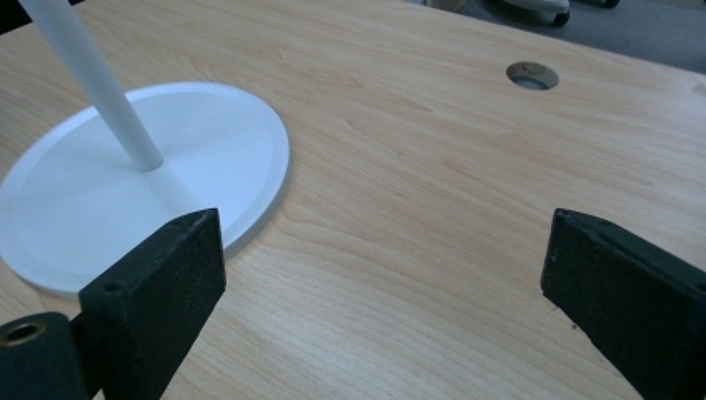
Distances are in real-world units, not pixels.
**Question:** What's the spatial distance between pixel (282, 184) and pixel (335, 157)? Use a full sentence.
**Answer:** Taking depth into account, pixel (282, 184) and pixel (335, 157) are 5.2 cm apart.

**Question:** Tell which is farther away: the thin white pole at pixel (92, 82) or pixel (630, 340). Use a full sentence.
**Answer:** Of the thin white pole at pixel (92, 82) and pixel (630, 340), the more remote from the camera is the thin white pole at pixel (92, 82).

**Question:** how far is the thin white pole at pixel (92, 82) from pixel (407, 310) in real life
Use a full sentence.
**Answer:** Pixel (407, 310) and the thin white pole at pixel (92, 82) are 22.6 cm apart.

**Question:** Check if pixel (245, 112) is closer to camera than pixel (282, 184). Return a boolean.
**Answer:** false

**Question:** distance camera pixel (150, 157)
Use a full sentence.
**Answer:** In this image, the depth of pixel (150, 157) is roughly 26.0 cm.

**Question:** how far between pixel (150, 157) and pixel (245, 112)
Use a full sentence.
**Answer:** The Euclidean distance from pixel (150, 157) to pixel (245, 112) measures 8.4 cm.

